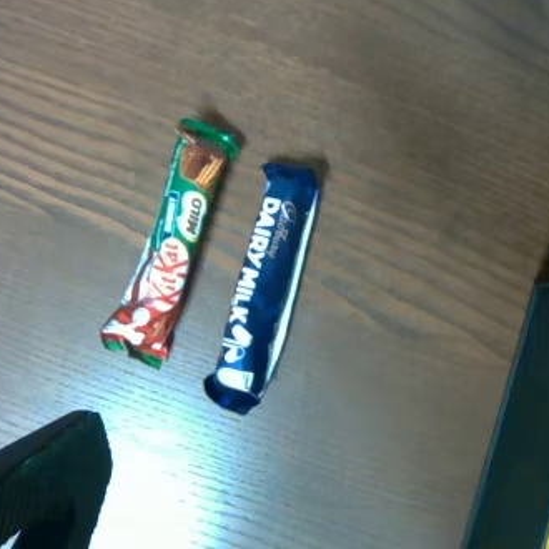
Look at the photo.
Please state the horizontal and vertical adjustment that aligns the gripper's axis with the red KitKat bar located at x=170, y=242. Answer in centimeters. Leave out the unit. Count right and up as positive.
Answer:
-10.0, -5.5
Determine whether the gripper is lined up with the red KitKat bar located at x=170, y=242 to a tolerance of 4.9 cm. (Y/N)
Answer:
N
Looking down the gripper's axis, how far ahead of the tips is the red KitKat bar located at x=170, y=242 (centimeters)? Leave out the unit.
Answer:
19.9
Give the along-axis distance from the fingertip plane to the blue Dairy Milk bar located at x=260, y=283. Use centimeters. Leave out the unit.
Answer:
19.3
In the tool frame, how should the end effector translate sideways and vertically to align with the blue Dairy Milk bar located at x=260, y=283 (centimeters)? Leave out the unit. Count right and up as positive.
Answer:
-5.1, -7.8
